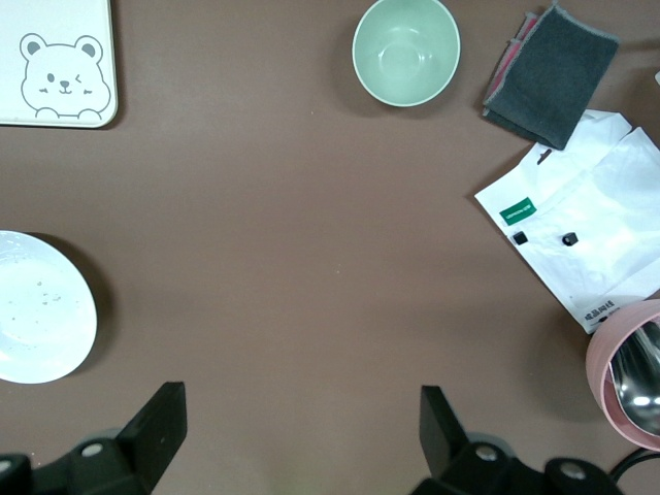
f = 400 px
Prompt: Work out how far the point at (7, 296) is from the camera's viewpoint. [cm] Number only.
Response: 57.2

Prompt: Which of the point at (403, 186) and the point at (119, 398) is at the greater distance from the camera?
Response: point at (119, 398)

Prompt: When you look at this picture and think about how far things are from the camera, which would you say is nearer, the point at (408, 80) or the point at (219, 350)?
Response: point at (408, 80)

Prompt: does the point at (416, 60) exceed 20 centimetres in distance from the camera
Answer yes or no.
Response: yes

